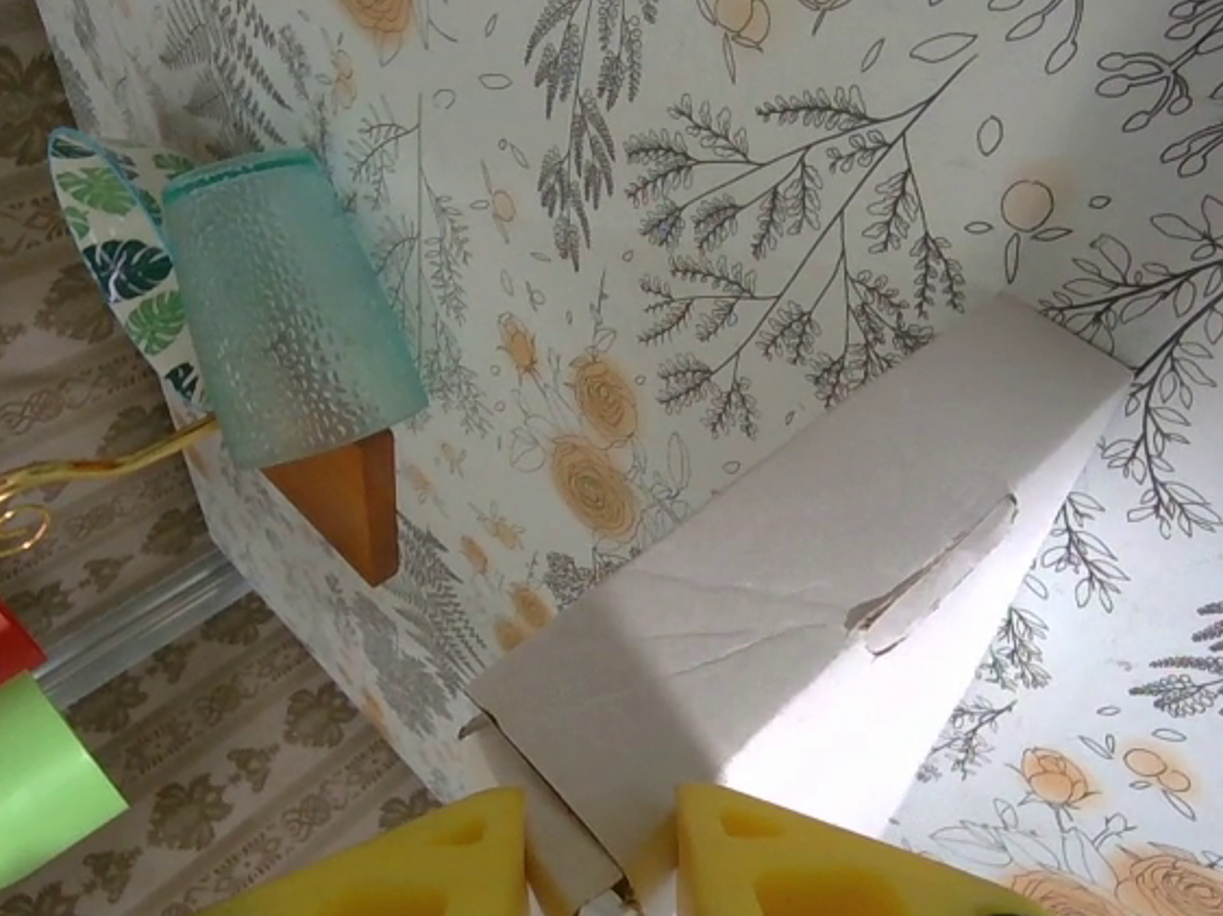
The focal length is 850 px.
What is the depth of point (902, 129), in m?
0.16
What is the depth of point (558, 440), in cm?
29.7
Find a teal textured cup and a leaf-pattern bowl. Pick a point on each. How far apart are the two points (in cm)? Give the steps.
Teal textured cup: at (305, 357), depth ≈ 28.5 cm
Leaf-pattern bowl: at (88, 183), depth ≈ 36.6 cm
Gap across the image ≈ 15.3 cm
Depth gap = 36.6 - 28.5 = 8.1 cm
Total distance = √(gap across the image² + depth gap²) = √(15.3² + 8.1²) = 17.3 cm
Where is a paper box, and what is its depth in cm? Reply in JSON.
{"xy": [784, 655], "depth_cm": 11.2}
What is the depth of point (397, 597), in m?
0.51
